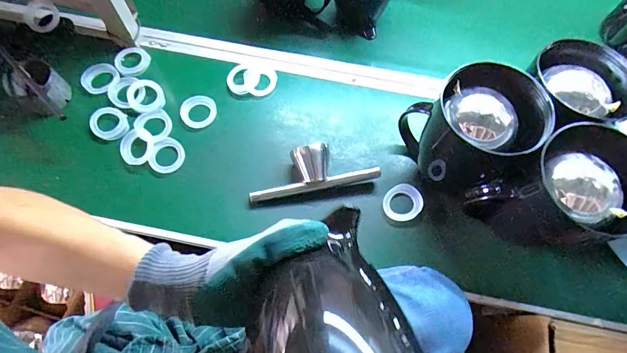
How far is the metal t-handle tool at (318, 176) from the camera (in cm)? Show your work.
Edge pixels: (249, 193), (380, 168)
Actual size across the view ≈ 20.4 cm
Apparent size = √((380 − 249)² + (193 − 168)²) = 133 px
Focal length ≈ 370 px
Distance = focal length × actual size ÷ apparent size = 370 × 20.4 ÷ 133 = 56.8 cm
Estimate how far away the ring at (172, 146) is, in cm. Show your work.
Edge pixels: (148, 158), (185, 158)
Actual size across the view ≈ 5.9 cm
Apparent size = 185 − 148 = 37 px
Distance = focal length × actual size ÷ apparent size = 370 × 5.9 ÷ 37 = 59.0 cm
